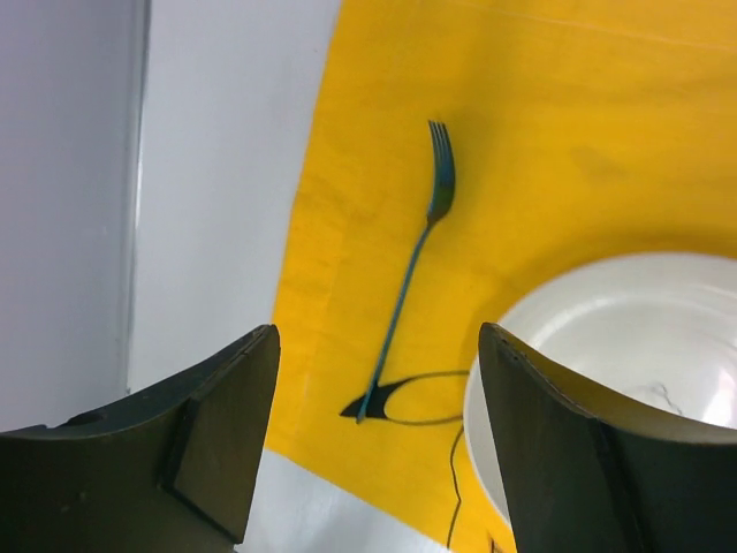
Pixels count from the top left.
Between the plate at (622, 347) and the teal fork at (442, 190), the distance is 13 cm.
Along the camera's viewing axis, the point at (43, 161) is 38 cm out.
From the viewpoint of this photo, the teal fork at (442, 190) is 27 cm away.
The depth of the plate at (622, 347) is 24 cm.
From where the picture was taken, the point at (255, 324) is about 36 cm away.
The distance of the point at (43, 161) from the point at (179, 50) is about 16 cm.
